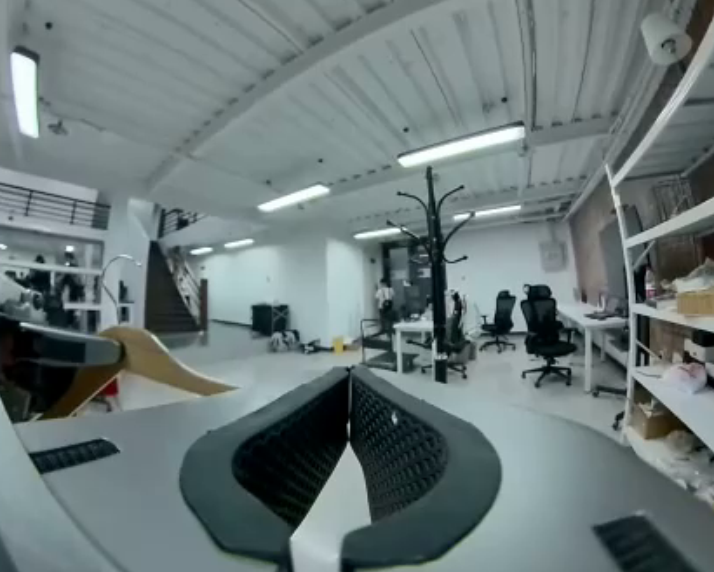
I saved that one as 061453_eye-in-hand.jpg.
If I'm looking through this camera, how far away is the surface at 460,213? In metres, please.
About 4.54 metres.
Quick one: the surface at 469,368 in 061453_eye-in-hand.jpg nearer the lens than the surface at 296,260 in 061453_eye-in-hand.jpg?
Yes.
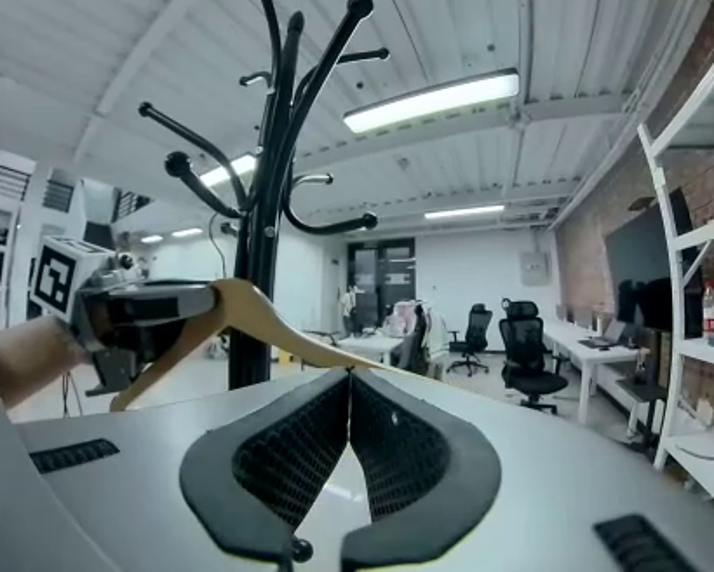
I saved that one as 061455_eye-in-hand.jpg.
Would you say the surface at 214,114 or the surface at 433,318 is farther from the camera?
The surface at 433,318.
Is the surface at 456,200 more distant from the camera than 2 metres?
Yes.
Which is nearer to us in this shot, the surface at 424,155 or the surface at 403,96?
The surface at 403,96.
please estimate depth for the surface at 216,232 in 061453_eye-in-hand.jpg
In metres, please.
About 5.23 metres.
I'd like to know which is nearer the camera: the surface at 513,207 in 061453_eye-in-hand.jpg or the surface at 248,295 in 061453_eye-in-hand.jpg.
The surface at 513,207 in 061453_eye-in-hand.jpg.
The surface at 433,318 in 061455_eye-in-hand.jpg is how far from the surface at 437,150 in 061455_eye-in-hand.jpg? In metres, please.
About 1.88 metres.
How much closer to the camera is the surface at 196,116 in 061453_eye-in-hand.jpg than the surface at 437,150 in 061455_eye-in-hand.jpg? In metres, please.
0.75 metres.
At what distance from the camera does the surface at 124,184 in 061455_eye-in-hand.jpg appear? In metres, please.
About 2.77 metres.
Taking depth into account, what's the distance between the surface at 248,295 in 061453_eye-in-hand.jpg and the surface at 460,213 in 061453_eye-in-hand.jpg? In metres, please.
About 4.92 metres.
